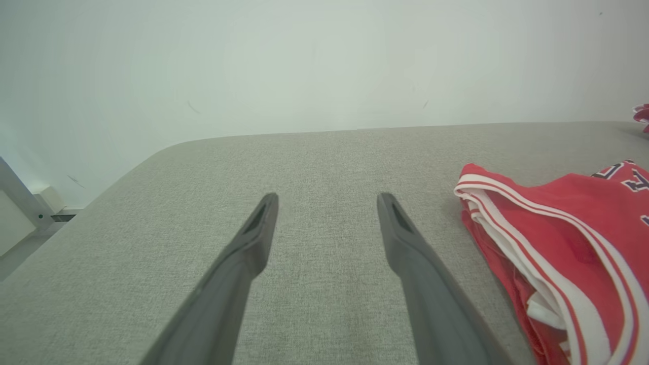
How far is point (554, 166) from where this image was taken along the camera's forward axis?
12.22 inches

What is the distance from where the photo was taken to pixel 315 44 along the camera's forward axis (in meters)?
0.558

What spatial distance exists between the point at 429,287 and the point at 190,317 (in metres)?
0.063

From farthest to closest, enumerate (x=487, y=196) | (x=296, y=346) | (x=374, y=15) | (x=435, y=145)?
(x=374, y=15) > (x=435, y=145) > (x=487, y=196) > (x=296, y=346)

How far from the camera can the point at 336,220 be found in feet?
0.827

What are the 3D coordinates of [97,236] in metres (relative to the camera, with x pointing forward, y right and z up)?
(0.269, -0.258, -0.049)

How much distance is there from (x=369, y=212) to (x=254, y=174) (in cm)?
17.0

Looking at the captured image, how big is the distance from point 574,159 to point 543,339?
297 mm

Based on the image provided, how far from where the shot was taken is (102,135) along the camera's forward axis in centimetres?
66.6

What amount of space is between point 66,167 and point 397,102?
0.990 metres

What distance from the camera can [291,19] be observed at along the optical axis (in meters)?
0.532

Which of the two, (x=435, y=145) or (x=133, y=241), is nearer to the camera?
(x=133, y=241)

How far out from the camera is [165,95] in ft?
2.013

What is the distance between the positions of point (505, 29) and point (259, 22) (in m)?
0.555

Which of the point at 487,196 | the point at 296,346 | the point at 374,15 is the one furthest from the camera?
the point at 374,15

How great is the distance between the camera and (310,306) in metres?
0.189

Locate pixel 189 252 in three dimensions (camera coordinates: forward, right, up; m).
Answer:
(0.235, -0.130, -0.057)

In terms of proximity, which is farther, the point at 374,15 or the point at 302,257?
the point at 374,15

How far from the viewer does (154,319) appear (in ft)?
0.617

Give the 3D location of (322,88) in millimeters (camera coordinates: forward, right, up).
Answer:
(608, -5, 259)

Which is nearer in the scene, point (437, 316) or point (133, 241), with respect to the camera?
point (437, 316)

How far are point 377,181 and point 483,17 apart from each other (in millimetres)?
524

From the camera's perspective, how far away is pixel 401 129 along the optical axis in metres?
0.464
